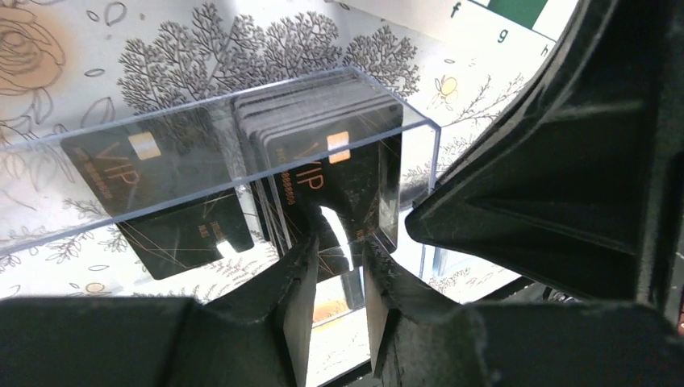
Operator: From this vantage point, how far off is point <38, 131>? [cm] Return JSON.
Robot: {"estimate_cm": 13}
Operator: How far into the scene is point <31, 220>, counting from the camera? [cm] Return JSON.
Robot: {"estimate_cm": 14}
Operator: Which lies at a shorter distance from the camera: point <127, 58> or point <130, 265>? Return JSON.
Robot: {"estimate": "point <127, 58>"}
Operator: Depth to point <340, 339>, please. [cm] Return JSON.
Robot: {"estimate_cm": 31}
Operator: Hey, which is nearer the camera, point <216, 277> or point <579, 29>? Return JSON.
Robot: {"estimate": "point <579, 29>"}
